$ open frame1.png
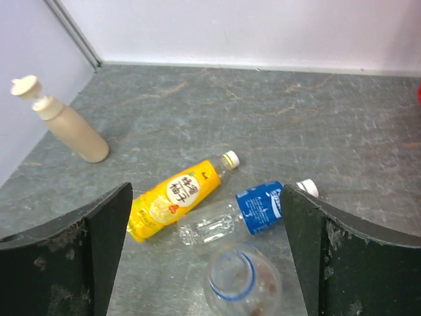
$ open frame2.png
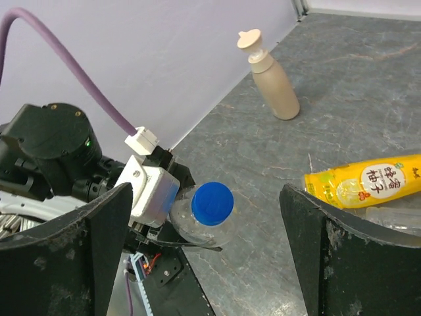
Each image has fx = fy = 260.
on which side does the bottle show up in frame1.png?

left

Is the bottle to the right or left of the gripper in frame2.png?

right

